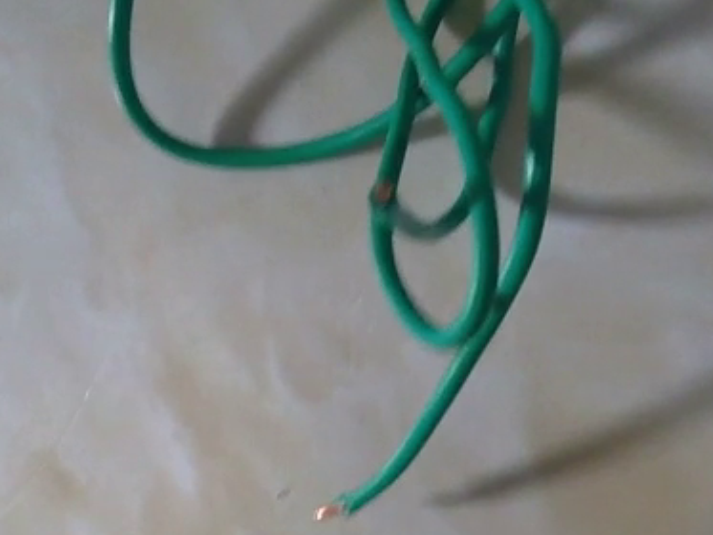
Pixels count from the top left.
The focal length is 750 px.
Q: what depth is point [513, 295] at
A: 0.105 m.
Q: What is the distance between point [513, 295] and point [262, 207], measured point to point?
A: 0.040 m.
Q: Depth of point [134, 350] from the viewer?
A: 0.122 m.
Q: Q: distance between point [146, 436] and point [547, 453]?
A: 0.065 m.
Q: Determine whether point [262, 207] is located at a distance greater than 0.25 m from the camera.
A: No.
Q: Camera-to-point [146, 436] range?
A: 0.123 m.
